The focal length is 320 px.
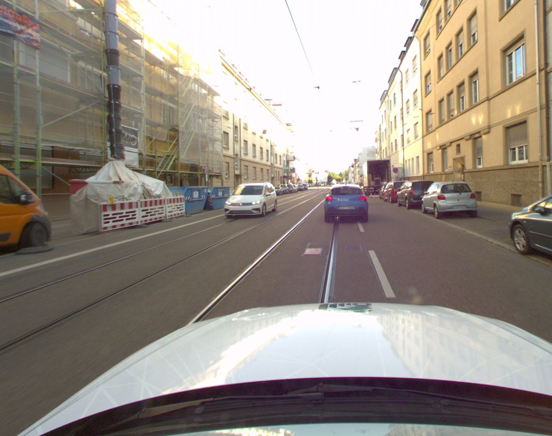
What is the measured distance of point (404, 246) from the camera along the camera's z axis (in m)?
7.21

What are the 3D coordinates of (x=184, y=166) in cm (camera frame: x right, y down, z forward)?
(-696, -411, 2732)

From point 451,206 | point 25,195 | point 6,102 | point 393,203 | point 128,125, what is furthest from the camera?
point 393,203

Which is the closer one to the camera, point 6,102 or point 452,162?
point 6,102

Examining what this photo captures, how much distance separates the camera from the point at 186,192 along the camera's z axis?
2179cm

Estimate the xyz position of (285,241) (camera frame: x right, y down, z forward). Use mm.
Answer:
(308, 585, 8727)

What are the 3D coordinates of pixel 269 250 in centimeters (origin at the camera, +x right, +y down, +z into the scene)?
(-9, 71, 757)

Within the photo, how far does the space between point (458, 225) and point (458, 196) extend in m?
2.29

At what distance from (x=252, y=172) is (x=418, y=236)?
1538 inches

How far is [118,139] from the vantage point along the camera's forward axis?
15.4m

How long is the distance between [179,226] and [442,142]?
18094mm

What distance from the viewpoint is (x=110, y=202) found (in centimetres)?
1318

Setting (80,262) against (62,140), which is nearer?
(80,262)

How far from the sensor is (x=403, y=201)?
1888 cm

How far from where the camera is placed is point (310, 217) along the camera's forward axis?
14496 millimetres

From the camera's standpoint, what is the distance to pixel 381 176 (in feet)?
113

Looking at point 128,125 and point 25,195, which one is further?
point 128,125

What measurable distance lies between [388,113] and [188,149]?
35783 millimetres

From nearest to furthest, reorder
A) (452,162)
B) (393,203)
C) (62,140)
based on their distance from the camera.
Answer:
(62,140), (452,162), (393,203)

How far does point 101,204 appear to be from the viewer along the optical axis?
12121 mm

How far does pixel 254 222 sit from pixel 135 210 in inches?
175

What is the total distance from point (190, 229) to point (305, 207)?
31.3 ft

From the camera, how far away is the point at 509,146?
1271cm
